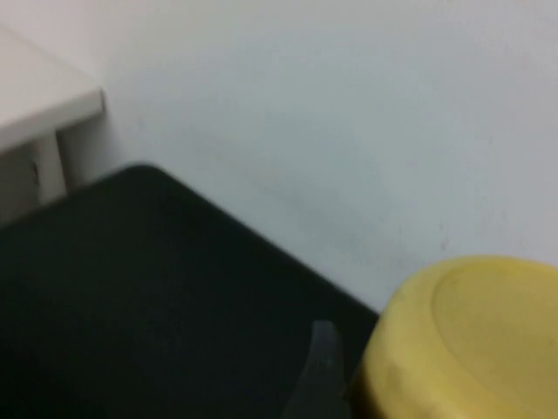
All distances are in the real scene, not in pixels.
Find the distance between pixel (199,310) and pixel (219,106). 18.3 cm
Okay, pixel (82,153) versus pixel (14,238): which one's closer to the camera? Pixel (14,238)
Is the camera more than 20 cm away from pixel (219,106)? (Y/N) Y
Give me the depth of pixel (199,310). 47.4 cm
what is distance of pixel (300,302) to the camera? 49.3 cm
